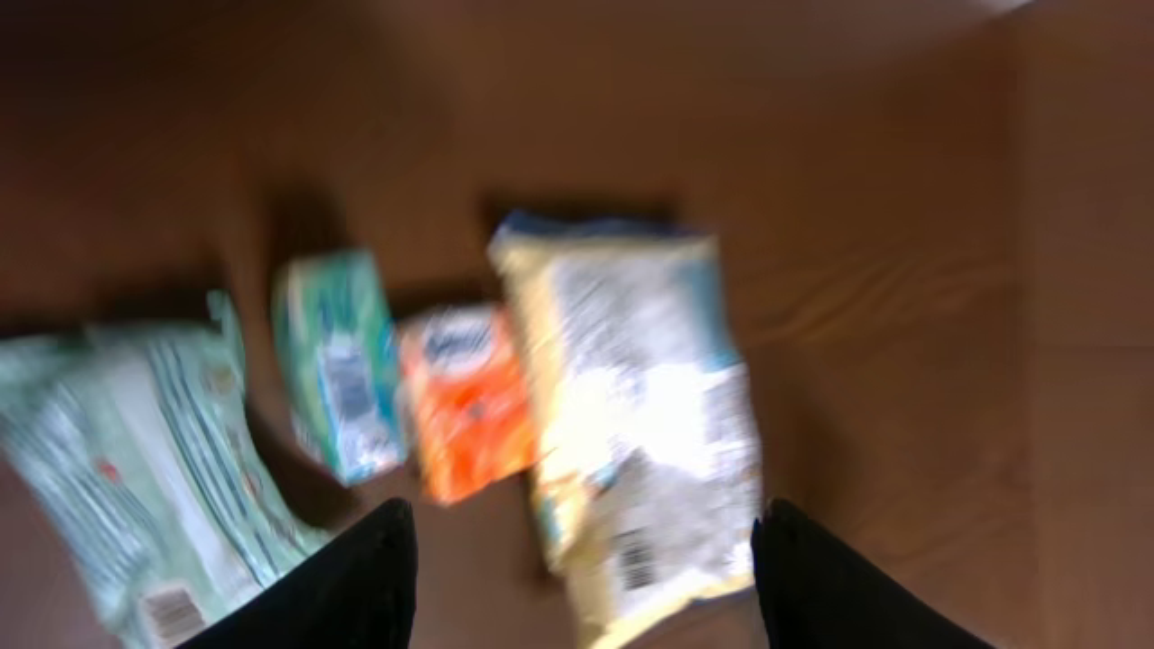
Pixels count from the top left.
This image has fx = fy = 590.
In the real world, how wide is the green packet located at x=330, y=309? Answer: 36 mm
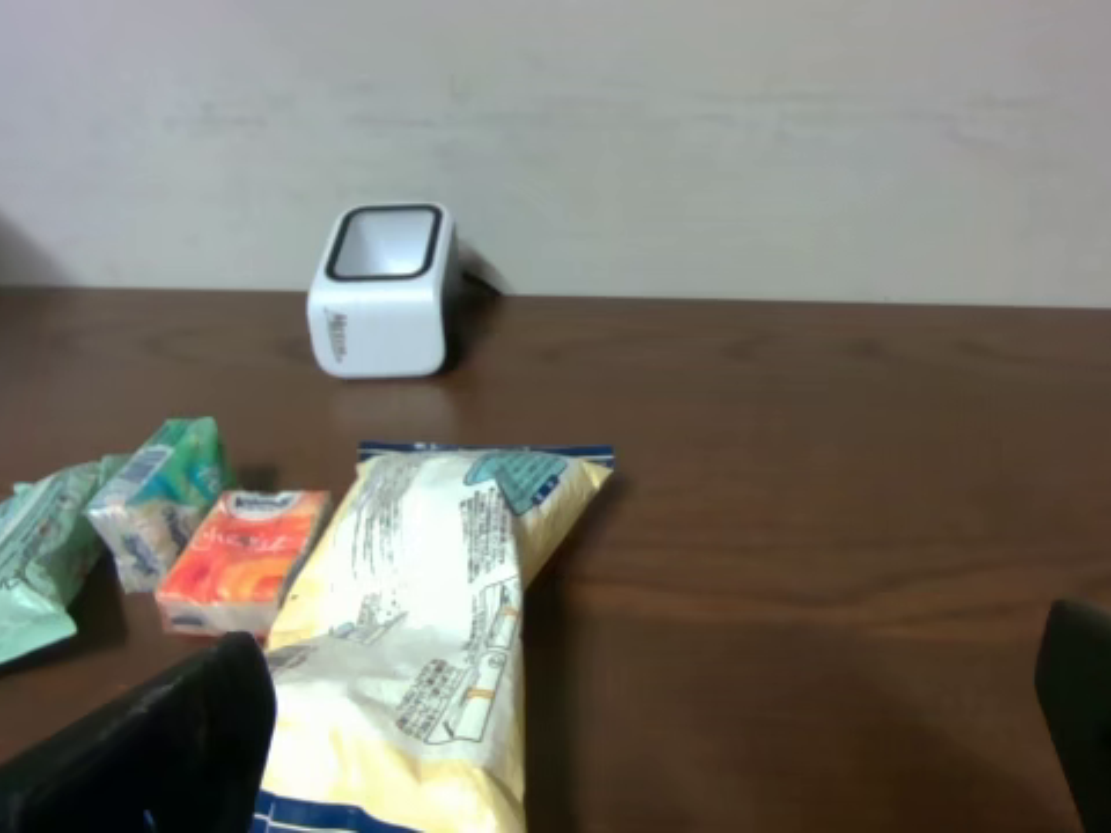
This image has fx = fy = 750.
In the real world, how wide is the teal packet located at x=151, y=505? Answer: 39 mm
